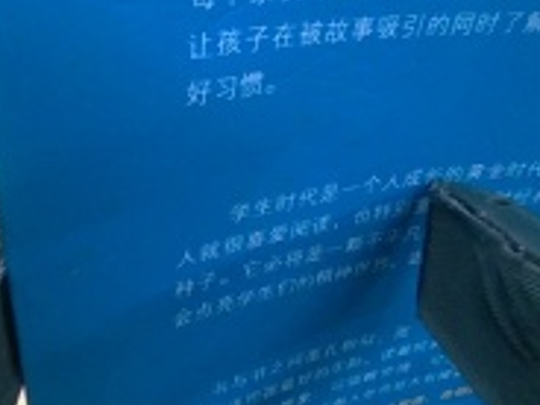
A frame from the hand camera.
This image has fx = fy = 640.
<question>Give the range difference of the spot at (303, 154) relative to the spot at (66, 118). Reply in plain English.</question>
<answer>It's 1.7 in deeper.</answer>
